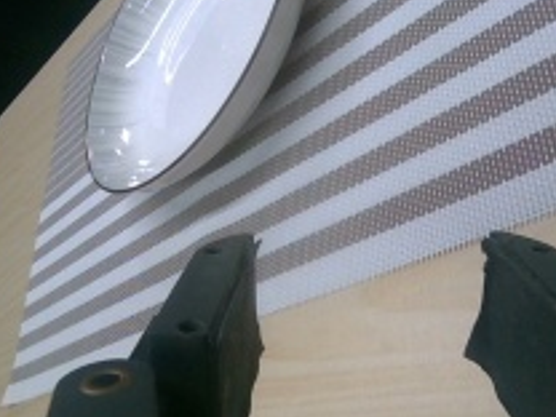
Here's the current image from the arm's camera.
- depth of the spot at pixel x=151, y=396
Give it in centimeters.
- Somewhere near 6.7 cm.
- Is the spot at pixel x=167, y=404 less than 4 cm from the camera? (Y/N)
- N.
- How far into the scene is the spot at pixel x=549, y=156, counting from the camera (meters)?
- Estimated at 0.162 m.
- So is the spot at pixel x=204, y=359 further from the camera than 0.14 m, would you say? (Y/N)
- N.
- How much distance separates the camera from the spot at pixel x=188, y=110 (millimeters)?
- I'd say 331 mm.
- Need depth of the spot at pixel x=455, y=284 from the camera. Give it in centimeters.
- Maybe 17.2 cm.
